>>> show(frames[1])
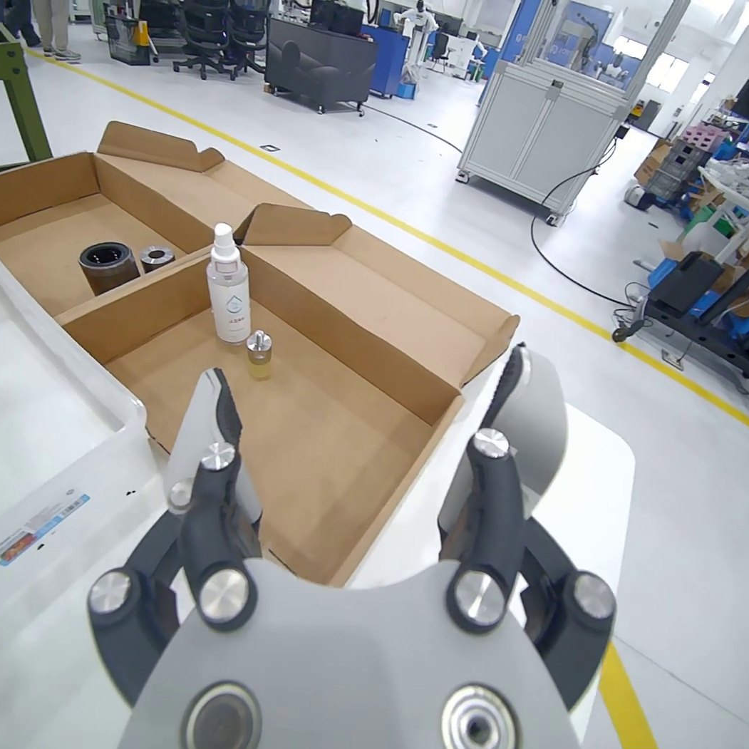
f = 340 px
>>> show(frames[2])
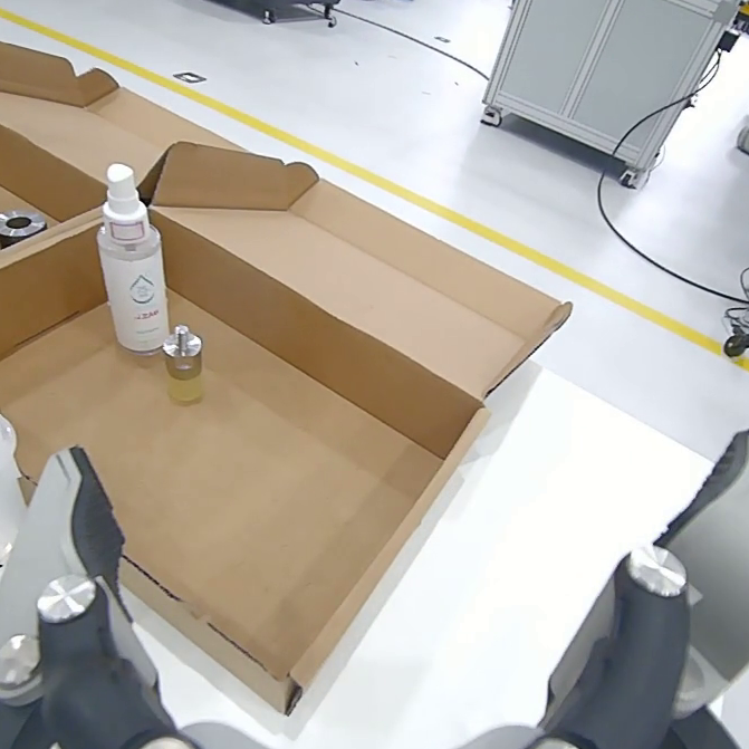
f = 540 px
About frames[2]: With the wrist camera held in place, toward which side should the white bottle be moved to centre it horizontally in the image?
right
